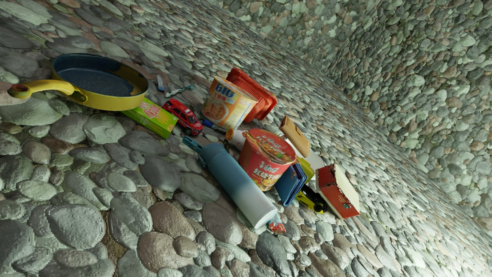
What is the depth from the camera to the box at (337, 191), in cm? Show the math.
Edges: (320, 167), (356, 216)
Physical size across the view ≈ 17.4 cm
Apparent size = √((356 - 320)² + (216 - 167)²) = 61 px
Focal length ≈ 350 px
Depth = focal length × physical size / apparent size = 350 × 17.4 / 61 = 99.8 cm
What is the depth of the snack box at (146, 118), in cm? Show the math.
Edges: (122, 111), (167, 138)
Physical size across the view ≈ 12.3 cm
Apparent size = √((167 - 122)² + (138 - 111)²) = 52 px
Depth = focal length × physical size / apparent size = 350 × 12.3 / 52 = 82.8 cm
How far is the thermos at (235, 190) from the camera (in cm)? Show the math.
Edges: (206, 145), (268, 221)
Physical size across the view ≈ 22.1 cm
Apparent size = √((268 - 206)² + (221 - 145)²) = 98 px
Depth = focal length × physical size / apparent size = 350 × 22.1 / 98 = 78.9 cm
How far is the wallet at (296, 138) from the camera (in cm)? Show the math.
Edges: (281, 120), (309, 153)
Physical size across the view ≈ 14.2 cm
Apparent size = √((309 - 281)² + (153 - 120)²) = 43 px
Depth = focal length × physical size / apparent size = 350 × 14.2 / 43 = 115.6 cm
